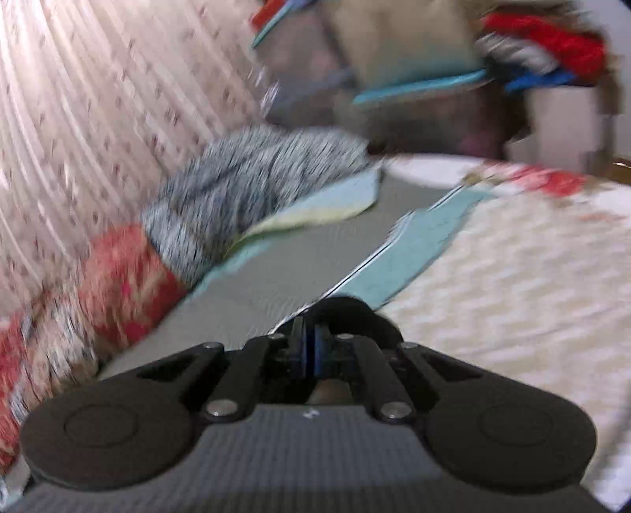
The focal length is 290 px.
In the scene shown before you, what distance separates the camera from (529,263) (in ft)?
0.798

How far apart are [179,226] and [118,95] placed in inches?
31.80

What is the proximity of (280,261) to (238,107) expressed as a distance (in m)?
0.881

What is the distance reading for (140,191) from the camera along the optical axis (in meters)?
1.043

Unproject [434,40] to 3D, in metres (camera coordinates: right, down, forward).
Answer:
(0.221, -0.376, 0.386)

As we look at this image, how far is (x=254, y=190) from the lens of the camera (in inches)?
24.71

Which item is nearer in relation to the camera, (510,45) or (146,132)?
(510,45)

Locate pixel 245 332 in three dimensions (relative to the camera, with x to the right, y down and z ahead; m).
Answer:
(-0.098, 0.121, 0.433)

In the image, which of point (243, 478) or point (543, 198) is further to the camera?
point (543, 198)

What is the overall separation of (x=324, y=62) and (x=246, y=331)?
2.517 ft

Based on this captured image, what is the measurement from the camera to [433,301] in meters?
0.296

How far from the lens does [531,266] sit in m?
0.239

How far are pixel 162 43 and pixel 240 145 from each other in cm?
71.8

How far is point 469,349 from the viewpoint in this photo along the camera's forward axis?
22.5 centimetres

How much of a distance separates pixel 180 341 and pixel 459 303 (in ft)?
1.555

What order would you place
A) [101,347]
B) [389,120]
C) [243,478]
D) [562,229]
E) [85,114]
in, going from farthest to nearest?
[85,114]
[389,120]
[101,347]
[562,229]
[243,478]

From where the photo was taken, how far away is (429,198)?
0.451 m

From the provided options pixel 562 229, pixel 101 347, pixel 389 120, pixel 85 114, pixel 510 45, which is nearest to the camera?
pixel 562 229

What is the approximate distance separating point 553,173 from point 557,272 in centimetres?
25.5

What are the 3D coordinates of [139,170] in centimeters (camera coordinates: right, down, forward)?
(-67.9, -33.2, 101.0)

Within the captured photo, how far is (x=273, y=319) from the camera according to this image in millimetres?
424

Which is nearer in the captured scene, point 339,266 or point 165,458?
point 165,458

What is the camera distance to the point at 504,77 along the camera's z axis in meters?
0.343
